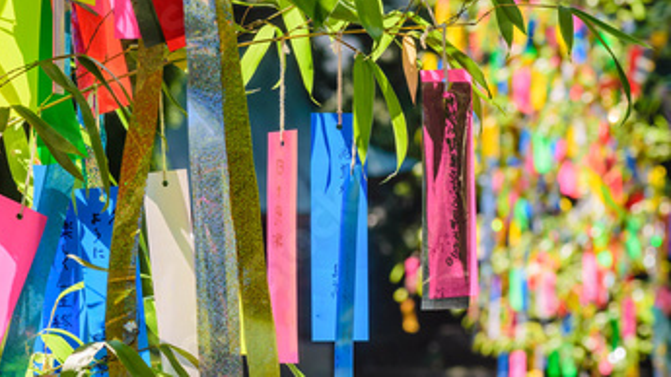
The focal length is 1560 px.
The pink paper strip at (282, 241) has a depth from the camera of 1765 mm.
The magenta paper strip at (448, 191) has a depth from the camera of 1678 mm.
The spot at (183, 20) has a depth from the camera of 1435 mm.
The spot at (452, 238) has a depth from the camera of 1672 mm.
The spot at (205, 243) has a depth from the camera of 1385 mm.
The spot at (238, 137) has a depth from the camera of 1438 mm.
